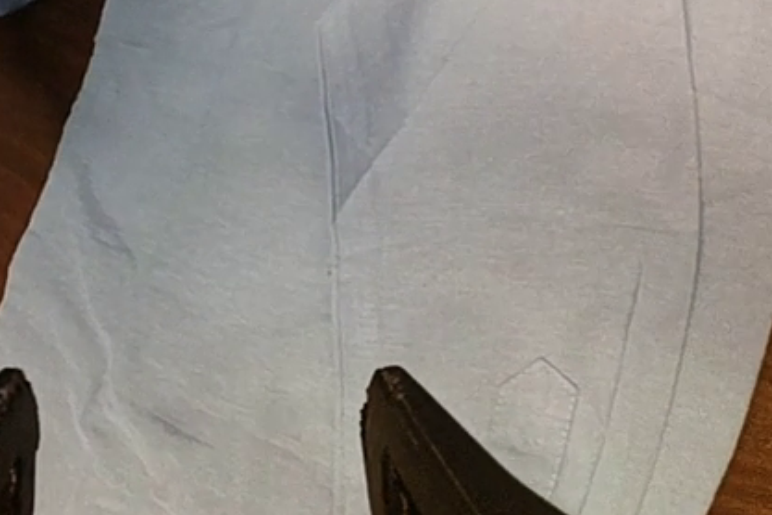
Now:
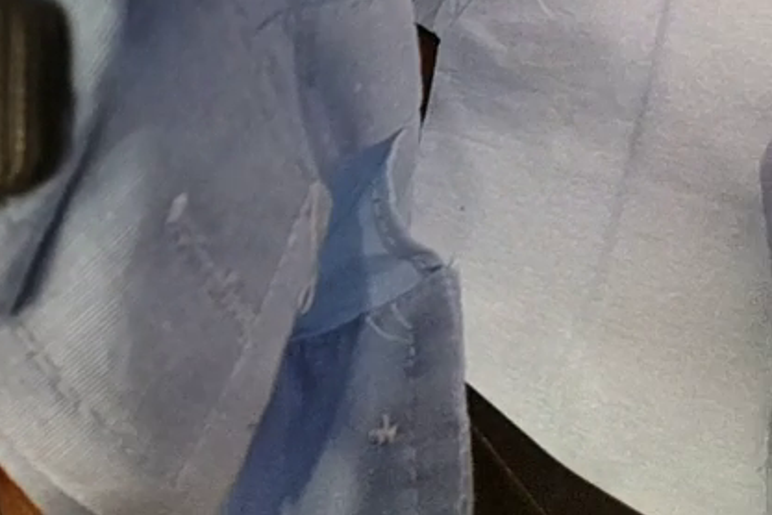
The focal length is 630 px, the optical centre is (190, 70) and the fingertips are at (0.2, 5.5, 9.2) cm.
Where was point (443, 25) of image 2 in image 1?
out of view
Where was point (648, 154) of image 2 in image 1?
[244, 42]
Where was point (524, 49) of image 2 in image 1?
out of view
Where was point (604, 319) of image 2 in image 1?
[206, 161]
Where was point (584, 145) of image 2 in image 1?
[200, 40]
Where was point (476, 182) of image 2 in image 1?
[126, 73]
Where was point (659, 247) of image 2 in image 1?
[246, 108]
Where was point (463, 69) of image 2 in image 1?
out of view
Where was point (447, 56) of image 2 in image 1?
out of view
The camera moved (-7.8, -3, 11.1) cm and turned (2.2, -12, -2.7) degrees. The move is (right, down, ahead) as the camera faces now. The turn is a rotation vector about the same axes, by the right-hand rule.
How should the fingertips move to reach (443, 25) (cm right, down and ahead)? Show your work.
In image 1: out of view, so can't triangulate
Estimated depth ≈ 27.0 cm
Right of the camera ≈ 11.5 cm
Down from the camera ≈ -2.1 cm
Offset = (right, down, depth) - fingertips = (11.5, -2.1, 27.0) - (0.2, 5.5, 9.2) = (11.3, -7.6, 17.8) cm
Would the fingertips close on that exact spot? no
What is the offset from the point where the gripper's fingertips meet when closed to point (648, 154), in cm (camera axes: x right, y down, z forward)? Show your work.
In image 1: (244, 42)
Lens distortion: too large to triangulate
Estimated depth ≈ 18.6 cm
Right of the camera ≈ 16.7 cm
Down from the camera ≈ 3.1 cm
Offset = (right, down, depth) - fingertips = (16.7, 3.1, 18.6) - (0.2, 5.5, 9.2) = (16.5, -2.4, 9.4) cm
Would the fingertips close on that exact spot? no
